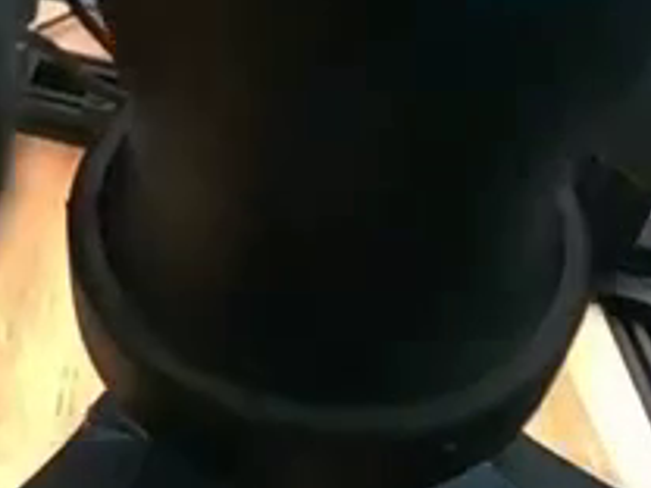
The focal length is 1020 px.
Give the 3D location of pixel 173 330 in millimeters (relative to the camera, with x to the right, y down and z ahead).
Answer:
(-11, 6, 69)

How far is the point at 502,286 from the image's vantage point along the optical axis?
0.068 meters

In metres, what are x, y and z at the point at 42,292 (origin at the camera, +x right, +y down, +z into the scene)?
(-0.127, 0.022, 0.444)

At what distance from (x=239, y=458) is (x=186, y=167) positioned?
0.067 ft

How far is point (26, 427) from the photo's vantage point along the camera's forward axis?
38.1 centimetres

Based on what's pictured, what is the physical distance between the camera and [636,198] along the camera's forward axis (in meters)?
0.584

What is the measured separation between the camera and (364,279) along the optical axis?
0.209ft

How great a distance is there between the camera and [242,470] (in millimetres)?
68

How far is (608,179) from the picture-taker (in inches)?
23.01

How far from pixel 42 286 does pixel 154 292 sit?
397mm

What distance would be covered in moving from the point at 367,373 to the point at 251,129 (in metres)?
0.020

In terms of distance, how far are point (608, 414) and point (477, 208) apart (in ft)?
1.520

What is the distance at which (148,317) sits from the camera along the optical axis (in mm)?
70

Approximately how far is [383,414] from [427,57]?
0.026 meters

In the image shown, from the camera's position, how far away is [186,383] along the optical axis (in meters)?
0.068

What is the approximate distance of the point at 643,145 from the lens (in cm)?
8.3

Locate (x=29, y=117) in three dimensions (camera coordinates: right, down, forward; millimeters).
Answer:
(-163, -69, 537)

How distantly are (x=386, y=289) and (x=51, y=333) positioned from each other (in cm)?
38.4
